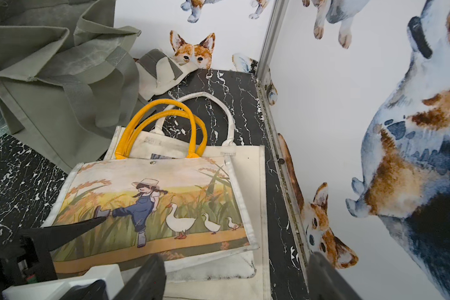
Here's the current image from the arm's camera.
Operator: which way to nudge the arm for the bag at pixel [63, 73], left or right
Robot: Left
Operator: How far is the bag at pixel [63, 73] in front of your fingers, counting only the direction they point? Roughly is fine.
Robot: About 32 cm
